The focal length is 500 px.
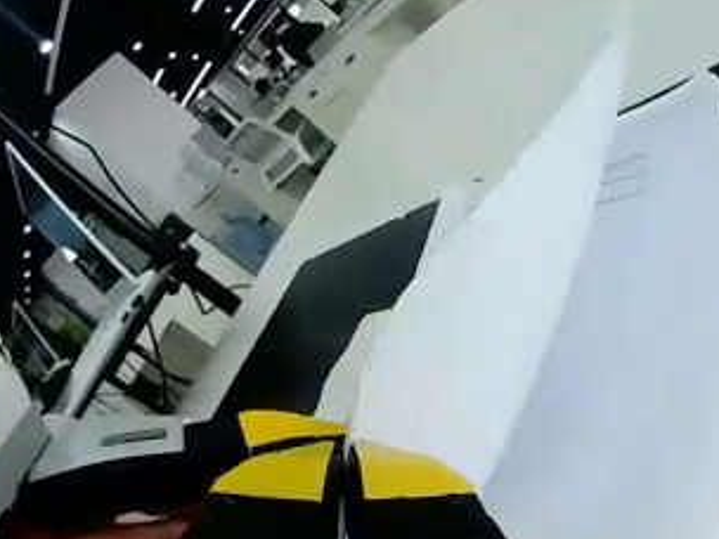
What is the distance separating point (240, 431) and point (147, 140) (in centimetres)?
474.3

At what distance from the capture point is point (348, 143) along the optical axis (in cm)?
84.0

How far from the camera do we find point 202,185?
415.1 cm

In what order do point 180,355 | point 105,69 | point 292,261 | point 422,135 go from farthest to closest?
point 105,69 → point 180,355 → point 292,261 → point 422,135

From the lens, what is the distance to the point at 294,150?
324.5cm

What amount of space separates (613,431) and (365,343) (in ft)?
0.684

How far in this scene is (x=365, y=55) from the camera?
252.3cm

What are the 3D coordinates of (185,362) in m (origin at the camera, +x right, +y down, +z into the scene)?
(-0.668, 0.371, 1.840)

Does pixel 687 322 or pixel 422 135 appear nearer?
pixel 687 322

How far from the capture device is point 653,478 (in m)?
0.122

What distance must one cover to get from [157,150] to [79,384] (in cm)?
424.8

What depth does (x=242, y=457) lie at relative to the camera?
6.79 inches

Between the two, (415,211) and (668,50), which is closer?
(668,50)

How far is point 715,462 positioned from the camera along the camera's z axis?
0.108m

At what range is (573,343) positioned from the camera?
0.618 ft

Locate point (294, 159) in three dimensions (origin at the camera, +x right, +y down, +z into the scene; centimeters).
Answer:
(-43.5, -73.9, 329.5)

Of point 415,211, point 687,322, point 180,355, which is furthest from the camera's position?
point 180,355

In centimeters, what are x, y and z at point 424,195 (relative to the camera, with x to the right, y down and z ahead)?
(5.8, -6.5, 43.7)

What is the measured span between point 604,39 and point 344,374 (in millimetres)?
327

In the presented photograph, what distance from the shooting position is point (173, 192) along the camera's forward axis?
424.8 centimetres

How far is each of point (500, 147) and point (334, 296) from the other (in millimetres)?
190

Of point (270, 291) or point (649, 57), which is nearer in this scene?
point (649, 57)

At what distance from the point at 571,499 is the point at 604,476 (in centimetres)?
1.3
